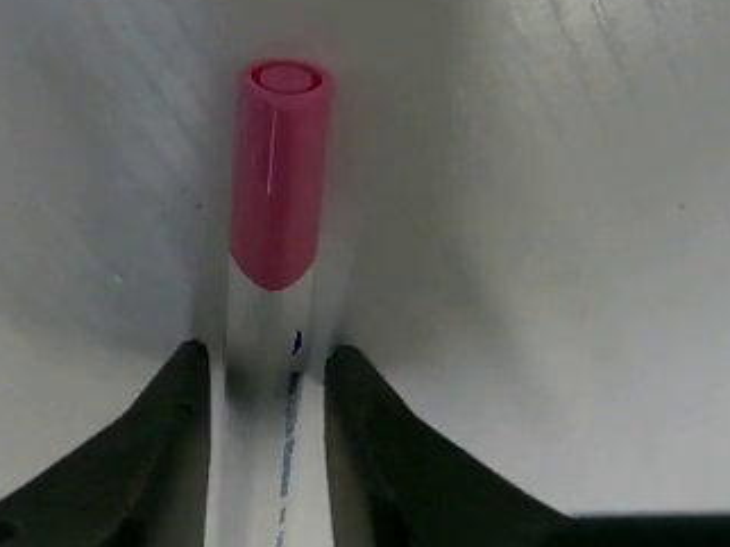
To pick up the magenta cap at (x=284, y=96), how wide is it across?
1.2 centimetres
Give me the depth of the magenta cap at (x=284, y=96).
11.2 centimetres
